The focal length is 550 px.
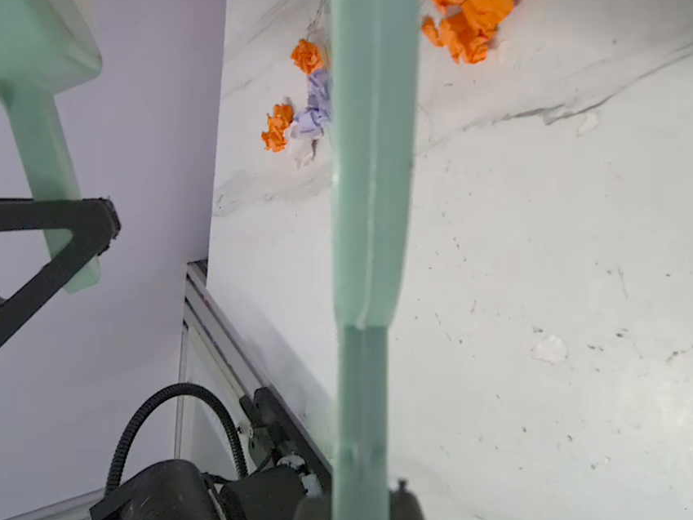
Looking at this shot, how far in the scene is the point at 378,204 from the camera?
2.91 inches

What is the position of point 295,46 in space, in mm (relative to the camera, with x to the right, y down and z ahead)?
(-38, -153, 407)

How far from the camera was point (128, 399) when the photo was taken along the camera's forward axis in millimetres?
701

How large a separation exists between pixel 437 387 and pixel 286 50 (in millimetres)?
262

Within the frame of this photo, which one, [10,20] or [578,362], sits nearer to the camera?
[10,20]

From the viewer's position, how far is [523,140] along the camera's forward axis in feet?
0.810

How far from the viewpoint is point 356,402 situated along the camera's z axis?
84mm

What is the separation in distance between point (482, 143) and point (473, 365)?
0.348 feet

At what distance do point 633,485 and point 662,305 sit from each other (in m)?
0.070

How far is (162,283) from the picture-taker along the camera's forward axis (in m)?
0.659

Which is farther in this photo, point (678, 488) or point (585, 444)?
point (585, 444)

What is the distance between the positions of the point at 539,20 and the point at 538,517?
212 millimetres

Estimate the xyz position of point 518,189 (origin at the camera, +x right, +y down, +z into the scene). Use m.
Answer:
(0.080, -0.031, 0.252)

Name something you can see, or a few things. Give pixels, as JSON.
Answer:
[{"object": "brush", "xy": [373, 73]}]

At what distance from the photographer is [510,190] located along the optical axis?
256mm

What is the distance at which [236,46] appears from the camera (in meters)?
0.495

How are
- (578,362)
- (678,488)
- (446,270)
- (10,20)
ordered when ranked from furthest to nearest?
(446,270) → (578,362) → (678,488) → (10,20)

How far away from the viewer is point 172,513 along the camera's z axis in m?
0.358
